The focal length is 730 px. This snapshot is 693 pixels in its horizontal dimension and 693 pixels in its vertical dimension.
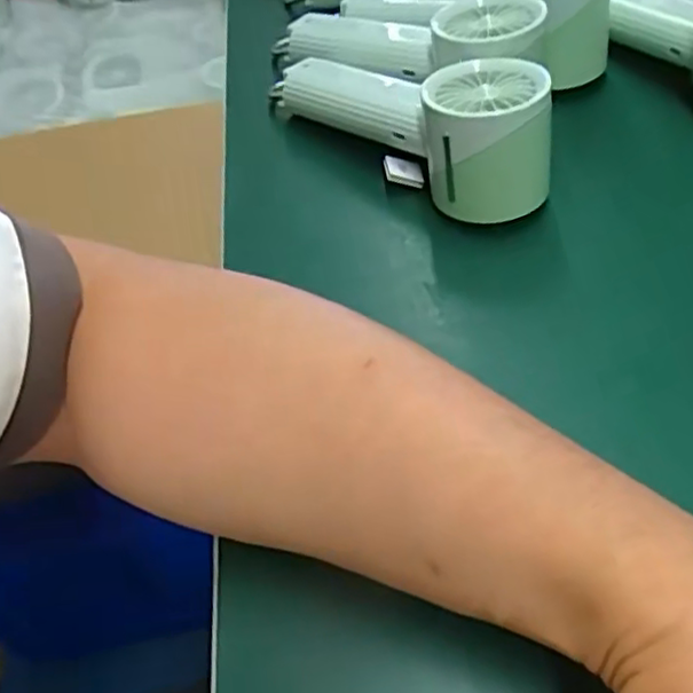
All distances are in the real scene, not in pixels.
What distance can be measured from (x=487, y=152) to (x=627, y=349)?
0.380ft

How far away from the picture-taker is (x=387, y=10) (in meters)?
0.471

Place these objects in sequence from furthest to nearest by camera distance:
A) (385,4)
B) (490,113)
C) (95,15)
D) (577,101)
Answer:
(95,15) → (385,4) → (577,101) → (490,113)

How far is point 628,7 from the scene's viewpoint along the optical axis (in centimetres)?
43.3

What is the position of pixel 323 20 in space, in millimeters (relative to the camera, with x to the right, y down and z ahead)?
(-14, -213, 479)

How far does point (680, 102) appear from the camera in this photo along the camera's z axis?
42.6cm

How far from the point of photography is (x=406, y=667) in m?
0.245

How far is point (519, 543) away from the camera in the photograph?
19.9 cm

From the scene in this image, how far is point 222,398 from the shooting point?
24.4 cm

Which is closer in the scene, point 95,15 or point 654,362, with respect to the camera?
point 654,362

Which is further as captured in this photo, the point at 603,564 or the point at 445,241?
the point at 445,241

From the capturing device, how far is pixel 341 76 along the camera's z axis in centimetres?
43.5

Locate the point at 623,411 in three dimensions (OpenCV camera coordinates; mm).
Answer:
(129, 30, 328)

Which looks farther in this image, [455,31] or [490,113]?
[455,31]

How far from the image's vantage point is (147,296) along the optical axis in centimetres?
27.4

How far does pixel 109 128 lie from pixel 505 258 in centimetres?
31.3

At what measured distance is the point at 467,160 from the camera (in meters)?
0.344

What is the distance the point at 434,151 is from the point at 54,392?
0.672 ft

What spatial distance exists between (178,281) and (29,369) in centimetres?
5.8

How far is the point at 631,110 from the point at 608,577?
330 mm

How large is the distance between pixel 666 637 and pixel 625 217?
25.4cm

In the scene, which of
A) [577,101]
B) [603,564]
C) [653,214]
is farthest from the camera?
[577,101]

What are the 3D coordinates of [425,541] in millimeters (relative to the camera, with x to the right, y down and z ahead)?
(24, 58, 216)
